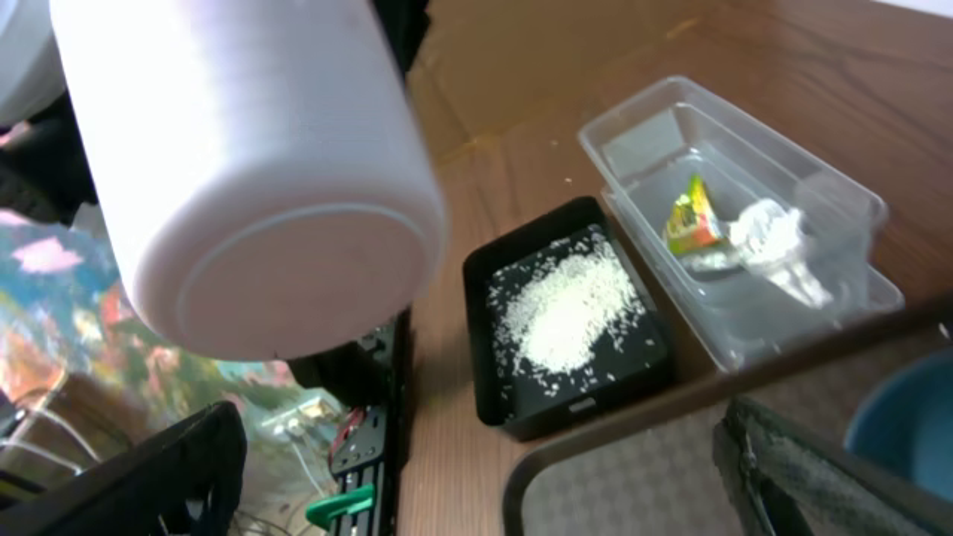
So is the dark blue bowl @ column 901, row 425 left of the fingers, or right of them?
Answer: right
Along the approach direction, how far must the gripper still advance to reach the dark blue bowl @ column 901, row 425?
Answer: 14.8 centimetres
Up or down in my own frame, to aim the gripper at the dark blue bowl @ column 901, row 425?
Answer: down
